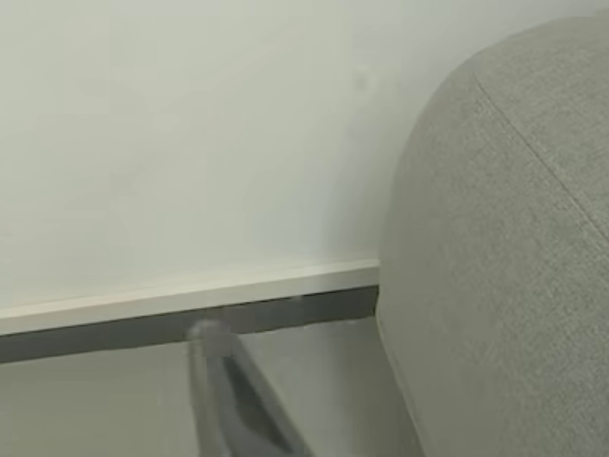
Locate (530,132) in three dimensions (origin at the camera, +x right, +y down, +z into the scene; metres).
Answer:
(0.111, -0.048, 0.424)

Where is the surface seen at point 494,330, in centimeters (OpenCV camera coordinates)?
(8.9, 5.0, 39.3)

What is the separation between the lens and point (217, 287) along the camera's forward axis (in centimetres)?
71.3

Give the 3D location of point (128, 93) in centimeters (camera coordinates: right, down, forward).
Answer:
(-14.0, -10.9, 58.8)

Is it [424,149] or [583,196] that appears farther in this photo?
[424,149]

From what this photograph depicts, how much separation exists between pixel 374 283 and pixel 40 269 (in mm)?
317

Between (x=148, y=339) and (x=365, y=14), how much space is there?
0.36 meters

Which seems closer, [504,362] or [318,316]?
[504,362]

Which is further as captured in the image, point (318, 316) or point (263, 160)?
point (318, 316)

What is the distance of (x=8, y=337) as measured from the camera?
2.300 feet

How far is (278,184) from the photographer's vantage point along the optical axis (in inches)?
26.21

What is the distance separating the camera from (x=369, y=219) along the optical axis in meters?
0.71

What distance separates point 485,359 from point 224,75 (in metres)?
0.31

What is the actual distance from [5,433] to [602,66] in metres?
0.55

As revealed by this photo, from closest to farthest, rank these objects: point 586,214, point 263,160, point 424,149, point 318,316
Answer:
point 586,214 → point 424,149 → point 263,160 → point 318,316

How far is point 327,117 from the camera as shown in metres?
0.64

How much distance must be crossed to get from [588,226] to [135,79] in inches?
13.96

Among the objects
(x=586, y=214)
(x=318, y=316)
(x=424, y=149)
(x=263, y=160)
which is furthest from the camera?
(x=318, y=316)

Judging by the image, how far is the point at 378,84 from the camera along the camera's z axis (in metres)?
0.63

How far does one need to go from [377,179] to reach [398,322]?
0.576 ft

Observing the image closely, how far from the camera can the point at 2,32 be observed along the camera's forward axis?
21.18 inches

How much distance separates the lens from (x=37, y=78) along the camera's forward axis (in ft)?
1.85

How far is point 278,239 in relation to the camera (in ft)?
2.29
